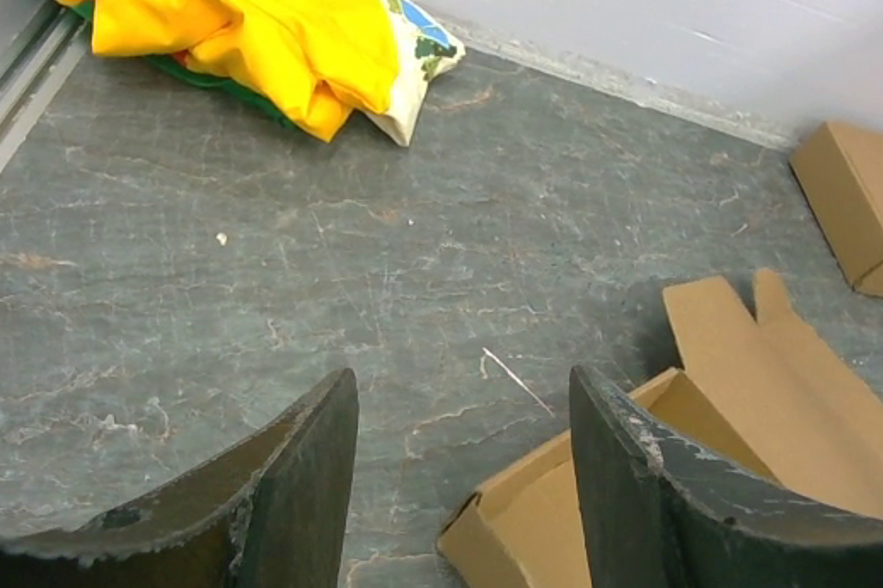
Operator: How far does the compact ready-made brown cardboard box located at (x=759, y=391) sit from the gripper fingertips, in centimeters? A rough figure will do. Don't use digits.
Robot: forty centimetres
